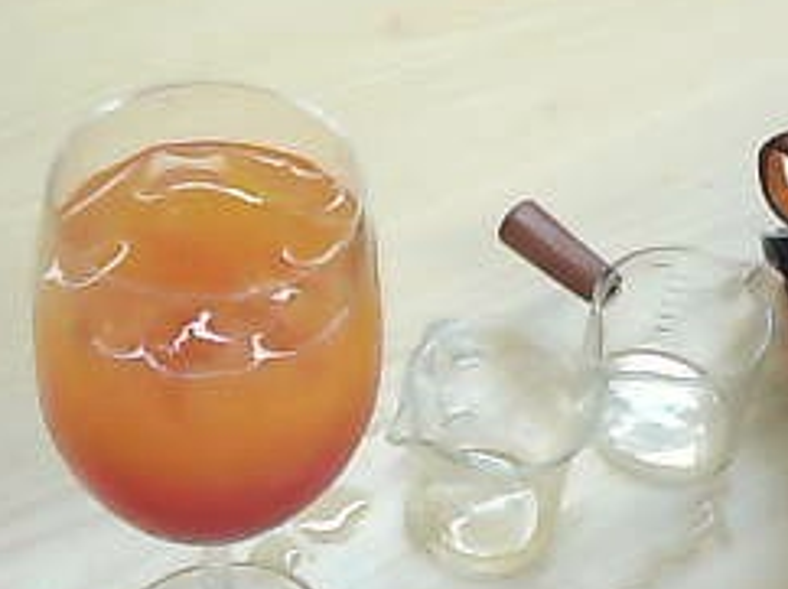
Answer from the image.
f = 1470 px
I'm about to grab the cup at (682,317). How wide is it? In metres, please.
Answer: 0.059 m
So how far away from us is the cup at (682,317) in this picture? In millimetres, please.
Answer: 559 mm
